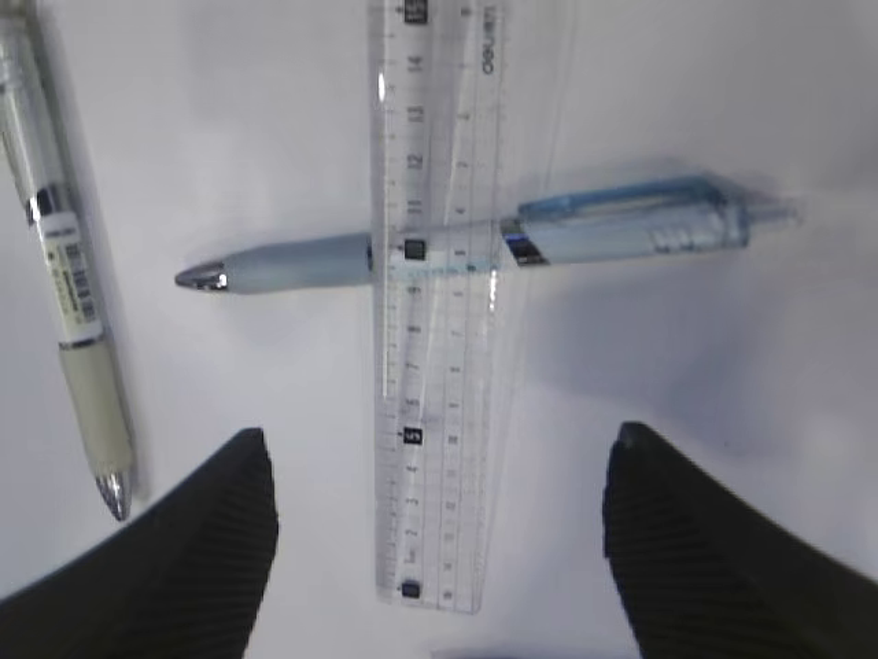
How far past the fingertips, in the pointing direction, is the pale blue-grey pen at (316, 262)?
about 58 mm

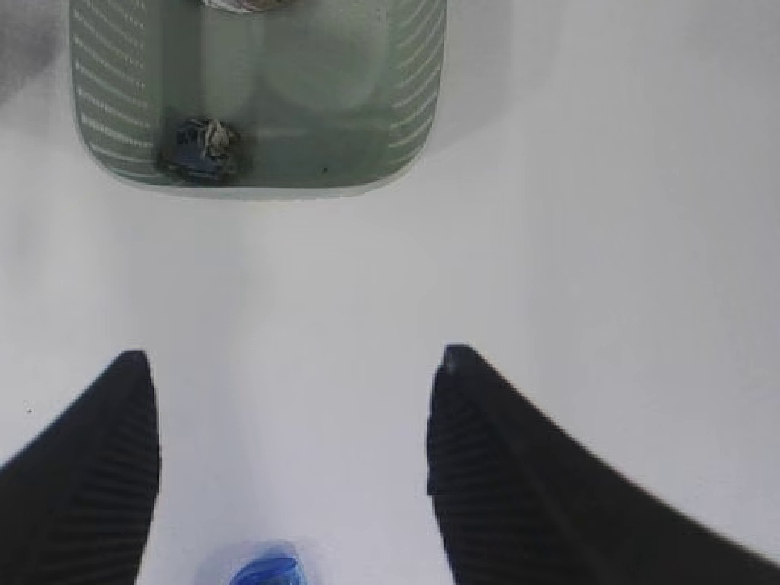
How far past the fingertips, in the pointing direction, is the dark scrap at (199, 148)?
about 255 mm

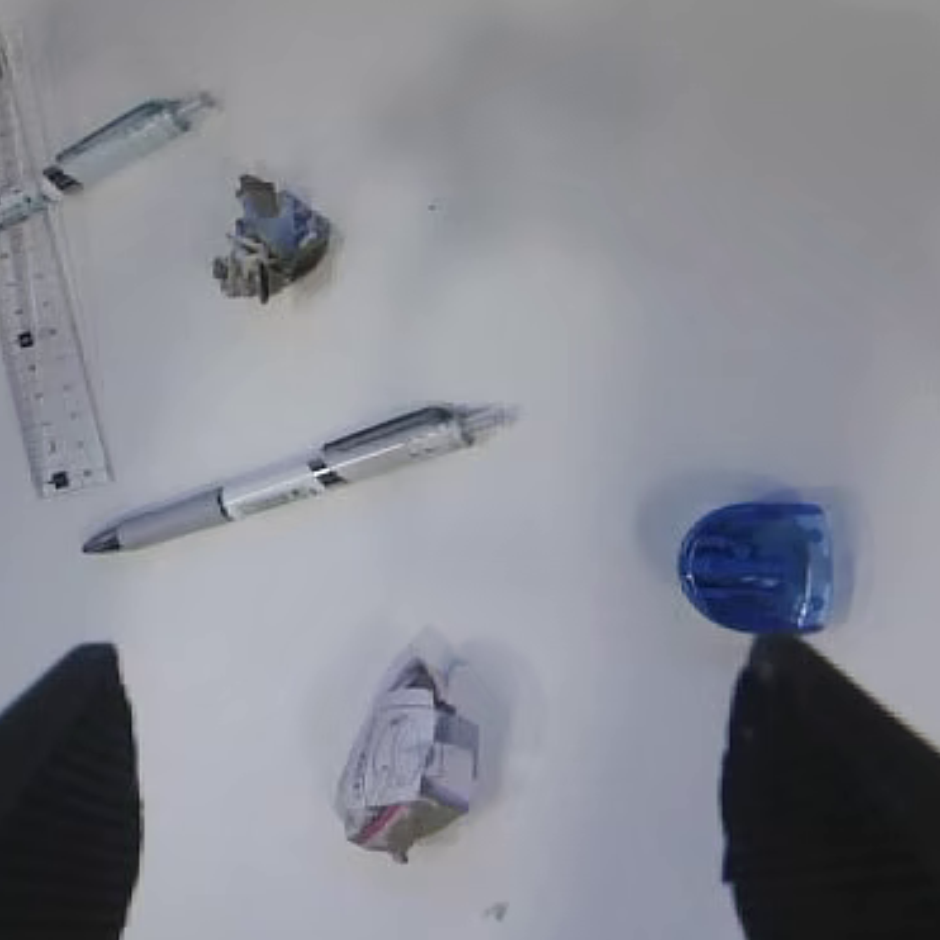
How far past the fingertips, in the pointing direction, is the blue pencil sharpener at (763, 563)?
about 189 mm

